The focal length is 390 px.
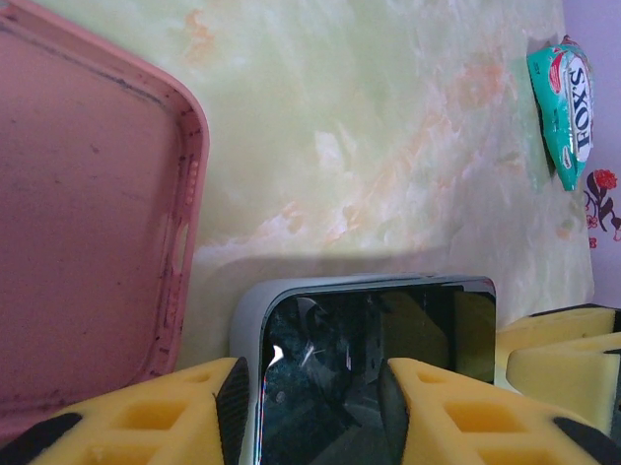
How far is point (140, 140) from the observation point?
89 millimetres

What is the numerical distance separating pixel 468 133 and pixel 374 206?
11.6 centimetres

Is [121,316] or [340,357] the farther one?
[340,357]

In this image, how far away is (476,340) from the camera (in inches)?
6.81

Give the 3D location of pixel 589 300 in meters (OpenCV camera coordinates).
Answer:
(0.381, 0.093, 0.524)

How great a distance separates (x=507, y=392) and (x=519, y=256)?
26.4 centimetres

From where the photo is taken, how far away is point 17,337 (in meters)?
0.070

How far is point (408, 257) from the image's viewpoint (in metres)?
0.177

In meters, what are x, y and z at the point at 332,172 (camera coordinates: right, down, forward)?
(0.008, -0.022, 0.141)

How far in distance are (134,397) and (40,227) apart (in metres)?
0.037

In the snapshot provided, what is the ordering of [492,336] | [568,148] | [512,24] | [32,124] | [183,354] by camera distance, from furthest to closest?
[568,148]
[512,24]
[492,336]
[183,354]
[32,124]

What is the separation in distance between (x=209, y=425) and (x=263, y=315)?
0.116 ft

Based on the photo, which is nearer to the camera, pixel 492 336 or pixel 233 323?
pixel 233 323

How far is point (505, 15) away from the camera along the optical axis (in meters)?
0.303

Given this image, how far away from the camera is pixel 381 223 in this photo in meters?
0.162

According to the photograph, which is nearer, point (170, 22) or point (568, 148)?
point (170, 22)

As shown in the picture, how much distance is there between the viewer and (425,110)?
0.644ft

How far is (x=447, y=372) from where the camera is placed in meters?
0.080

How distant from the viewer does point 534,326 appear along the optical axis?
199 millimetres

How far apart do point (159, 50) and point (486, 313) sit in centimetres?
16.8

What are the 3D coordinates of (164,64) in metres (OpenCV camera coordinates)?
(-0.036, -0.042, 0.096)

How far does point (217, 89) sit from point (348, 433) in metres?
0.106

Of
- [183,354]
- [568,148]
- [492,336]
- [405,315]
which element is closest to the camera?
[183,354]
